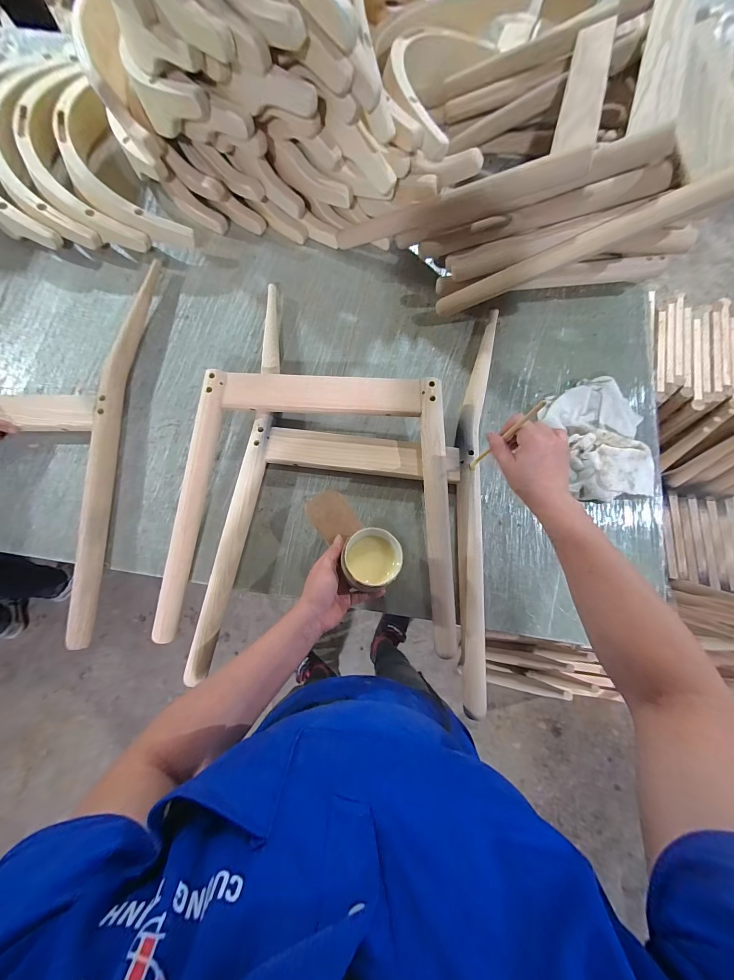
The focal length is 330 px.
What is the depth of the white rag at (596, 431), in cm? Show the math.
Edges: (581, 380), (634, 498)
Real span ≈ 22.1 cm
Span in pixels = √((634 − 581)² + (498 − 380)²) = 129 px
Distance = focal length × real span / span in pixels = 330 × 22.1 / 129 = 56.5 cm
